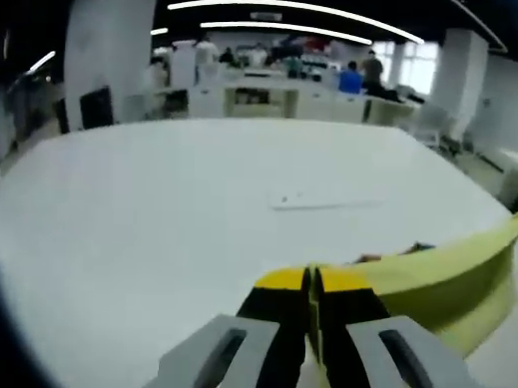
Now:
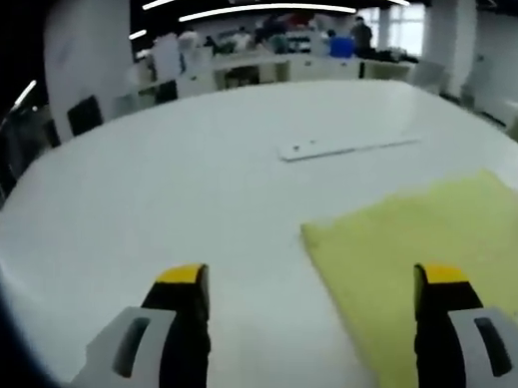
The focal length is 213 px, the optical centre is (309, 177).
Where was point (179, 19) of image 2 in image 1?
[200, 24]
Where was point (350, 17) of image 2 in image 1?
[365, 49]
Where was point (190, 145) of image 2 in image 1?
[194, 175]
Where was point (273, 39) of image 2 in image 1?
[288, 61]
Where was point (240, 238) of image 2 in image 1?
[228, 272]
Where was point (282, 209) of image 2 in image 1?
[264, 254]
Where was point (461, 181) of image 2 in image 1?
[425, 244]
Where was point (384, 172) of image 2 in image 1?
[356, 231]
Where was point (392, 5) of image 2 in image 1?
[407, 41]
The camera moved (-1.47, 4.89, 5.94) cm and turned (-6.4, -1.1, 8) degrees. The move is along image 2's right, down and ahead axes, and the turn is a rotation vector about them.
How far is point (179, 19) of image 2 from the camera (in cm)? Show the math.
In image 1: (200, 24)
Lens distortion: too large to triangulate
Estimated depth ~ 380.6 cm
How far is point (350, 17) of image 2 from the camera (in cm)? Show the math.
In image 1: (365, 49)
Lens distortion: too large to triangulate
Estimated depth ~ 494.5 cm
